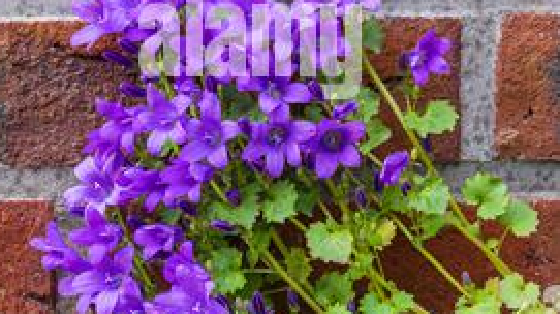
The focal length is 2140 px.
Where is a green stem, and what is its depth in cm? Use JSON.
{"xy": [432, 172], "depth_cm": 92.3}
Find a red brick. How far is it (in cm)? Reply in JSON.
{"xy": [29, 93], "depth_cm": 95.0}
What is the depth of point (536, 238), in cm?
94.6
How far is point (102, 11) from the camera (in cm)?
91.8
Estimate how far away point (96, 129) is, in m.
0.951
